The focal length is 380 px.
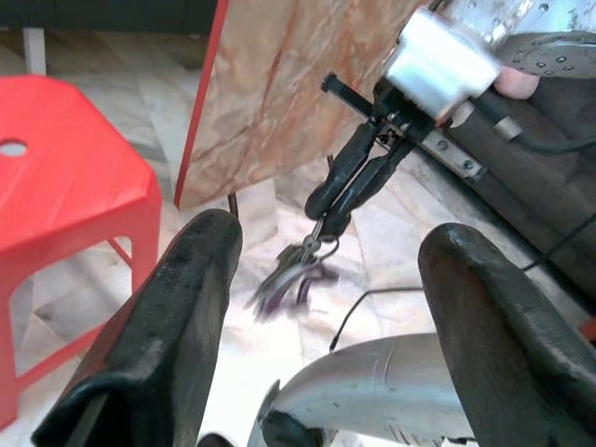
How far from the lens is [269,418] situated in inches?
16.58

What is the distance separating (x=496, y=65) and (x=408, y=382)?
0.780ft

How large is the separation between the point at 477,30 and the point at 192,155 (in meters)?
0.543

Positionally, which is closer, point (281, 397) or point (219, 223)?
point (219, 223)

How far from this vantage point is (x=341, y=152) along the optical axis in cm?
23.5

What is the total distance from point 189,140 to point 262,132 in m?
0.189

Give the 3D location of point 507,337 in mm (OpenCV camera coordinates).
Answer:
(35, 20, 63)

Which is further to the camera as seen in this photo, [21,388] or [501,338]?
[21,388]

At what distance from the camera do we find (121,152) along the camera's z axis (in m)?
0.540

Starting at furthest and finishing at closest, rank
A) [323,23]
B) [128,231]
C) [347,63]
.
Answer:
[347,63] → [323,23] → [128,231]

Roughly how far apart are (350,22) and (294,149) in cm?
32.9

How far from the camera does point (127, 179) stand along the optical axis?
1.682 feet

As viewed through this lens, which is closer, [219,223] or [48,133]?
[219,223]

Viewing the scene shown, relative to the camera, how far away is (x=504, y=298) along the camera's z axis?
67 mm

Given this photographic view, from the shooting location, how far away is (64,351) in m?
0.730

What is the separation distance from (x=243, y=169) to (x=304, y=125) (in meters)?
0.198

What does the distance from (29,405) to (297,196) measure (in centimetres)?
92.6

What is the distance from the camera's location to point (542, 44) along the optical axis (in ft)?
0.742

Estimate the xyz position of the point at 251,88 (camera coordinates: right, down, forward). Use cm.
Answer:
(-8.9, -23.6, 66.2)

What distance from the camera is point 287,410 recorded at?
0.408m

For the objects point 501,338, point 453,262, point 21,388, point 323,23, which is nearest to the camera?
point 501,338

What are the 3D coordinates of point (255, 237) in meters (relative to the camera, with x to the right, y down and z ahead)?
(-0.142, 0.046, 1.146)

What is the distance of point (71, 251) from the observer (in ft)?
1.449
